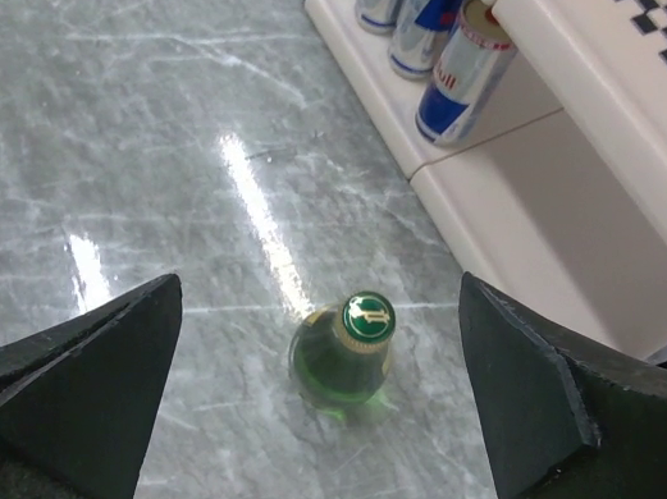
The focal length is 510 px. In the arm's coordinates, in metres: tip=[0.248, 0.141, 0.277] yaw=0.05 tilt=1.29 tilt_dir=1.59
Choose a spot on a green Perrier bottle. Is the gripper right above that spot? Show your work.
Green Perrier bottle: pixel (318, 357)
Where the gripper would land: (295, 373)
Error right in the image: about 0.011 m
Error up in the image: about 0.004 m
Image right, in the arm's axes = (cos(yaw), sin(yaw)) = (cos(0.05), sin(0.05)) = (0.999, 0.050)
Image up, in the arm's axes = (-sin(yaw), cos(yaw)) = (-0.050, 0.999)
Move = error right * image right + error up * image up = 0.011 * (0.999, 0.050) + 0.004 * (-0.050, 0.999) = (0.011, 0.005) m
New position = tip + move = (0.248, 0.141) + (0.011, 0.005) = (0.259, 0.146) m
Distance to move = sqrt(0.011^2 + 0.005^2) = 0.012 m
Lined up (within 0.02 m)? 0.012 < 0.02, so yes
